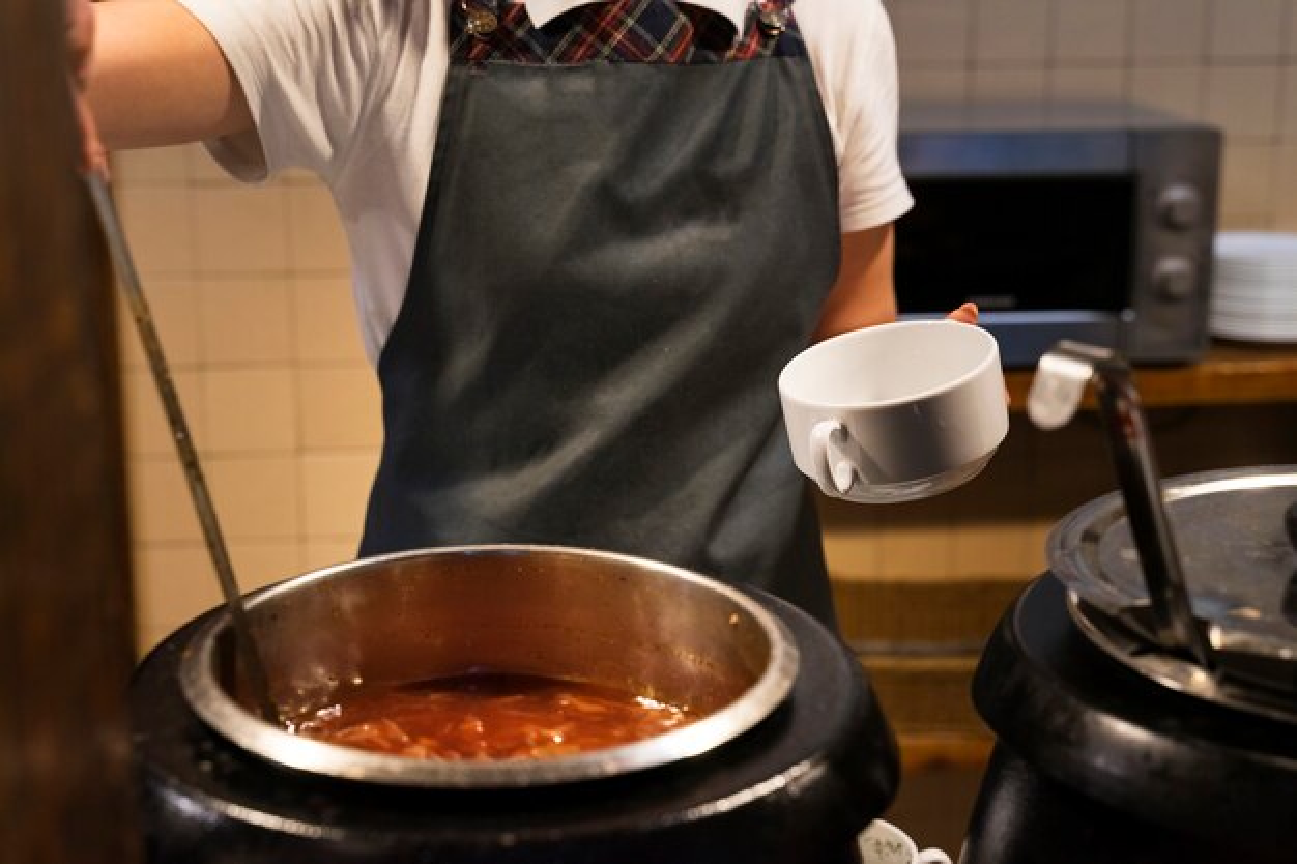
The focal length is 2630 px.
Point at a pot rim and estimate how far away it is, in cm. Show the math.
Pixel: (487, 771)
Opposite edges: (189, 705), (790, 688)
Apparent size = √((790 − 189)² + (705 − 688)²) = 601 px
Physical size ≈ 26.5 cm
Distance = focal length × physical size ÷ apparent size = 2630 × 26.5 ÷ 601 = 116.0 cm
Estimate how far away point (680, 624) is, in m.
1.36
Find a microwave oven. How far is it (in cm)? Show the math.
Pixel: (1061, 224)
Opposite edges: (912, 191), (1211, 253)
Apparent size = √((1211 − 912)² + (253 − 191)²) = 305 px
Physical size ≈ 32.5 cm
Distance = focal length × physical size ÷ apparent size = 2630 × 32.5 ÷ 305 = 280.2 cm
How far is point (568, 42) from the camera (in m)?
1.81
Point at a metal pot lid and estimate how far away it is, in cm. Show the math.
Pixel: (1213, 572)
Opposite edges: (1049, 543), (1295, 599)
Apparent size = √((1295 − 1049)² + (599 − 543)²) = 252 px
Physical size ≈ 12.8 cm
Distance = focal length × physical size ÷ apparent size = 2630 × 12.8 ÷ 252 = 133.6 cm
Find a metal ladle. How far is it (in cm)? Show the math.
Pixel: (185, 446)
Opposite edges: (90, 173), (276, 724)
Apparent size = √((276 − 90)² + (724 − 173)²) = 582 px
Physical size ≈ 26.6 cm
Distance = focal length × physical size ÷ apparent size = 2630 × 26.6 ÷ 582 = 120.2 cm
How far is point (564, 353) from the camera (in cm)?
182.9
